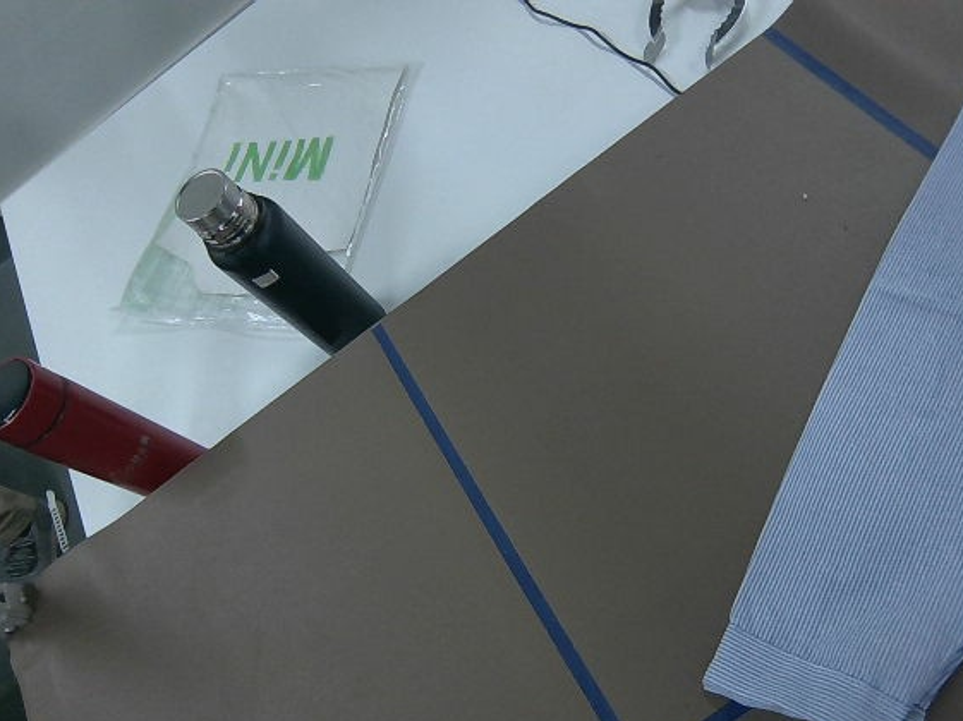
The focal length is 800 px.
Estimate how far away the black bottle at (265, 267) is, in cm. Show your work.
True size ≈ 6.6 cm
Opposite edges: (246, 288), (302, 230)
Apparent size = √((302 − 246)² + (288 − 230)²) = 81 px
Depth = focal length × true size / apparent size = 800 × 6.6 / 81 = 65.2 cm
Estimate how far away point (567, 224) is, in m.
0.64
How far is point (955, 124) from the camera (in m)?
0.56
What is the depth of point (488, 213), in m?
0.80
